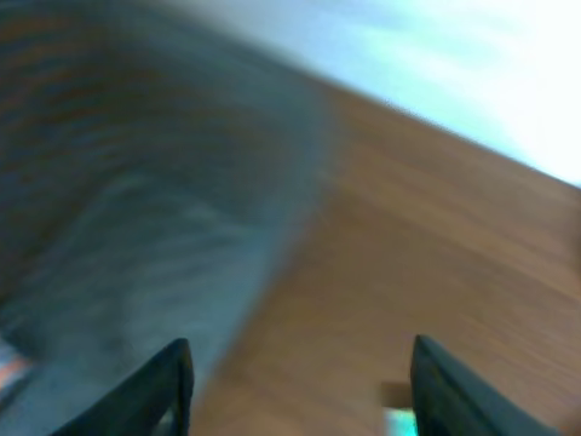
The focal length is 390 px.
Question: What's the distance to pixel (266, 379) from the camera position (mm)? A rough figure will do. Return JSON.
Answer: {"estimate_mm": 429}

Question: Which has more distance from the camera: pixel (500, 168) or pixel (309, 351)? Return JSON.
Answer: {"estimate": "pixel (500, 168)"}

Question: How much more remote from the camera is pixel (237, 118) than pixel (262, 346) (mm)? A rough figure will do. Return JSON.
Answer: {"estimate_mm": 116}

Question: What depth would a depth sensor at the camera report for pixel (374, 363) (mm)? A rough figure will do. Return JSON.
Answer: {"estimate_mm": 433}

